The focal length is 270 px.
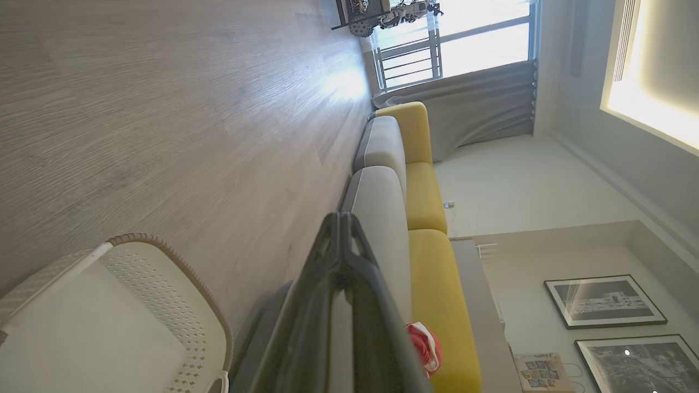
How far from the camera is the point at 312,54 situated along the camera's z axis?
155.6 centimetres

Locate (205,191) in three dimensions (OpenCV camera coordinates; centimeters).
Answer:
(-35.5, -1.3, 65.2)

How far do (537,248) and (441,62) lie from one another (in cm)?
268.7

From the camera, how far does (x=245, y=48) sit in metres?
0.89

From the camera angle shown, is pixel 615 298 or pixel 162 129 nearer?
pixel 162 129

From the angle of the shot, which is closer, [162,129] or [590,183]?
[162,129]

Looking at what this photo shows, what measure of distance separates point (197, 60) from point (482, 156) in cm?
367.1

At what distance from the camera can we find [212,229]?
659 mm

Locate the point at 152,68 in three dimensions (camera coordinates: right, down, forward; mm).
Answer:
(-419, -272, 545)

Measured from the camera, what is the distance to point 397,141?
245.6 centimetres

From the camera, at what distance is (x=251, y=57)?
36.24 inches

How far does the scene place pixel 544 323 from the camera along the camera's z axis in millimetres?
1911

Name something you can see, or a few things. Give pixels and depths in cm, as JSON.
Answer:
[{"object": "basket", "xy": [163, 284], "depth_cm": 40.7}, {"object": "clothing", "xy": [425, 344], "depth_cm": 60.5}]

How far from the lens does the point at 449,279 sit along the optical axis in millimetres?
1708

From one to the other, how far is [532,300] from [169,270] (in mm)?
2481

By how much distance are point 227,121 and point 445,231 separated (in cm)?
193.8

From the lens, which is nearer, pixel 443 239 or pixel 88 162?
pixel 88 162

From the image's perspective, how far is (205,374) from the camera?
439mm
